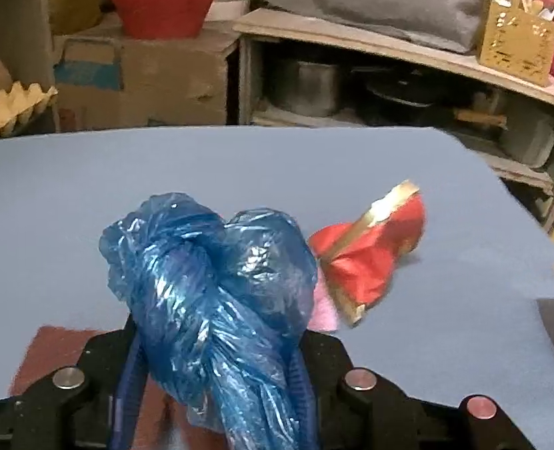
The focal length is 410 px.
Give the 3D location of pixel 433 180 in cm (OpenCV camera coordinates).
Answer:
(16.6, -4.5, 41.3)

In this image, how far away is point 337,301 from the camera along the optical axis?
0.27 m

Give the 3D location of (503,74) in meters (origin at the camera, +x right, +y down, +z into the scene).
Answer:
(0.448, -0.276, 0.670)

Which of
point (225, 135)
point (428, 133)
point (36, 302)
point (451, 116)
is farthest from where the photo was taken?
point (451, 116)

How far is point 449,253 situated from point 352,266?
11.6 centimetres

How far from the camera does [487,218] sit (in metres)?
0.37

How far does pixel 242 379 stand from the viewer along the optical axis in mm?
85

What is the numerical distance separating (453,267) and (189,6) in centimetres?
63.2

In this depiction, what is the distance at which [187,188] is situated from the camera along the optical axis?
0.35m

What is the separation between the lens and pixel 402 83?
2.670 ft

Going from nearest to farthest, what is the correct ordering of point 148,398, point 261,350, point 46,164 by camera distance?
point 261,350 → point 148,398 → point 46,164

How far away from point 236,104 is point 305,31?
223mm

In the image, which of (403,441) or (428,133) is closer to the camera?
(403,441)

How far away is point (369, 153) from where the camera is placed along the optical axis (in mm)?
441

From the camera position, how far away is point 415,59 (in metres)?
0.66

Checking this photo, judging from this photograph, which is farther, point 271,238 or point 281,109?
point 281,109

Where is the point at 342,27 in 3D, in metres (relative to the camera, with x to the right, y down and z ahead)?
(0.146, -0.399, 0.772)

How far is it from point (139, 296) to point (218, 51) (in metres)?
0.63

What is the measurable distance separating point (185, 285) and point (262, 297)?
0.71 inches

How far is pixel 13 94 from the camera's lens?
24.63 inches

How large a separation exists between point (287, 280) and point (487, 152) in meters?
0.89

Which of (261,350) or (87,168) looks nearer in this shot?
(261,350)

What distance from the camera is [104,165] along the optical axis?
0.36 meters
